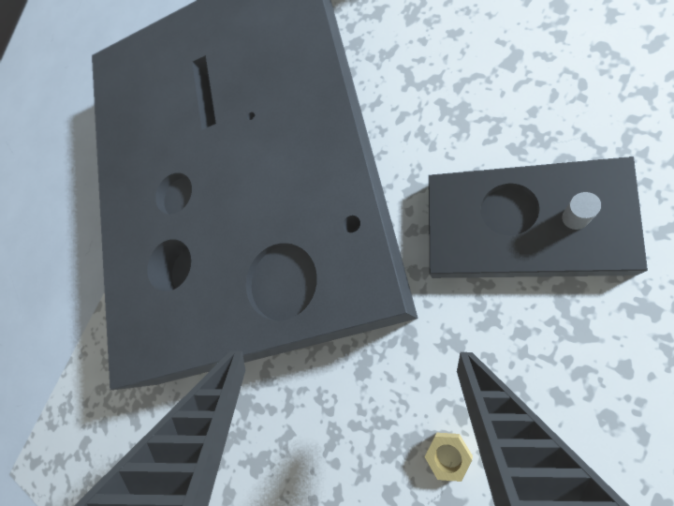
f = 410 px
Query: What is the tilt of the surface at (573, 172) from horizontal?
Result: 0 degrees
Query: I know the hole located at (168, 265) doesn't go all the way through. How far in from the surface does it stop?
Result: 2 cm
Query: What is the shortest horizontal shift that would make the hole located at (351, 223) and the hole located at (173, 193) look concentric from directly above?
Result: 10 cm
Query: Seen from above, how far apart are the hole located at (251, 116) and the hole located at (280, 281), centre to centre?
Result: 9 cm
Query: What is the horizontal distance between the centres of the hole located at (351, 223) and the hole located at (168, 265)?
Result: 9 cm
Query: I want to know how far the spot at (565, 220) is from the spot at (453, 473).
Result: 11 cm
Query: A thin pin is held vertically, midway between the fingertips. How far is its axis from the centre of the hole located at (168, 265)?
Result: 11 cm
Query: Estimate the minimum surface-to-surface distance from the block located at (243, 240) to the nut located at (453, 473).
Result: 5 cm
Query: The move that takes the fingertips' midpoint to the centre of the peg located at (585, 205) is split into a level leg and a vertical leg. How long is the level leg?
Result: 10 cm
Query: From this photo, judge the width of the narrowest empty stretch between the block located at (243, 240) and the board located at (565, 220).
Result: 1 cm
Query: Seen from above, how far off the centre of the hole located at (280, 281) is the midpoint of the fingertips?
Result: 5 cm
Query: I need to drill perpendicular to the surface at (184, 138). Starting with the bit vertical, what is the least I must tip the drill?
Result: 0 degrees
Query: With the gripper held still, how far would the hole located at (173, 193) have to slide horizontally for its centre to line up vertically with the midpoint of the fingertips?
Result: 13 cm
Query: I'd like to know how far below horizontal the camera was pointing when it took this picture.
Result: 68 degrees
